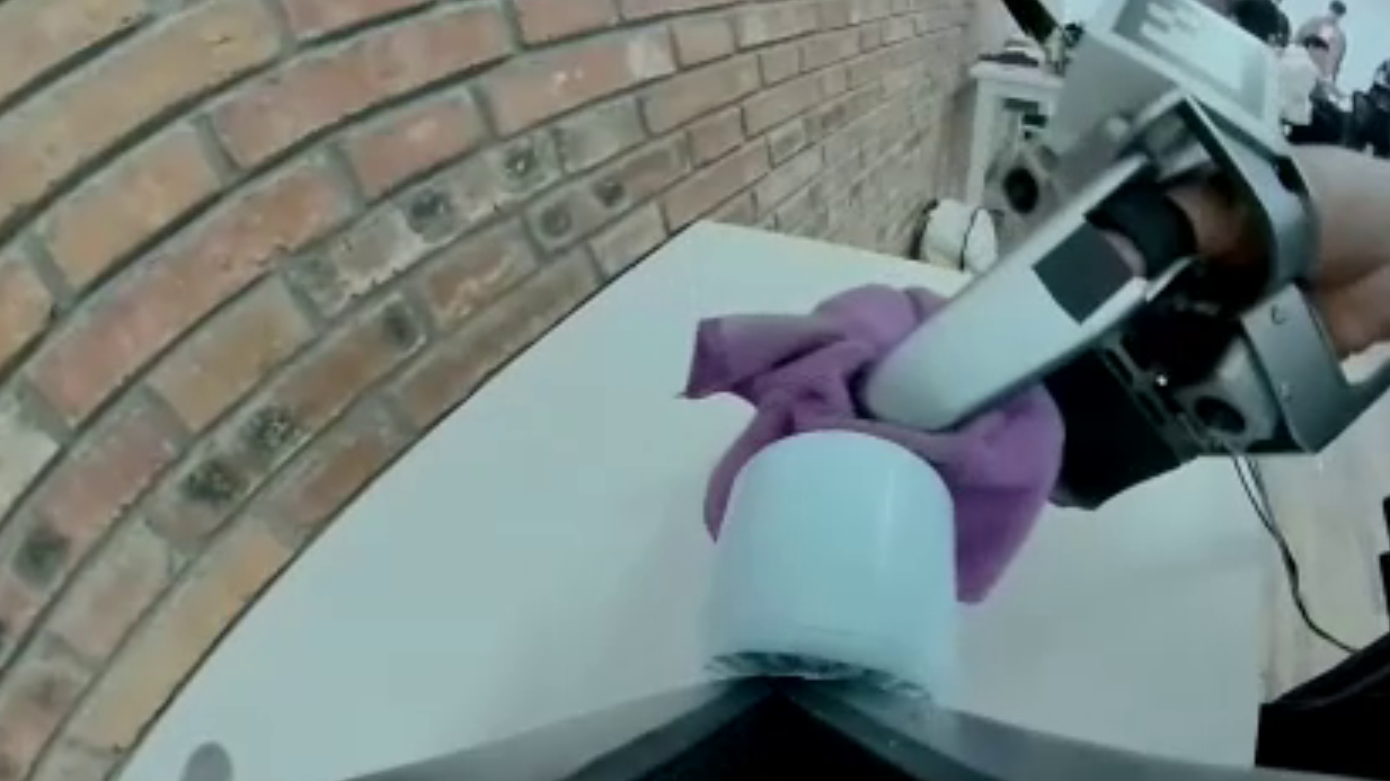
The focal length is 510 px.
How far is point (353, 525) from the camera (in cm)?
33.3
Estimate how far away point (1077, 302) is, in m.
0.112
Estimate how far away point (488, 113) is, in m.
0.343
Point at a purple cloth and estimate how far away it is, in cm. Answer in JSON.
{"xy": [803, 370], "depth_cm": 13.4}
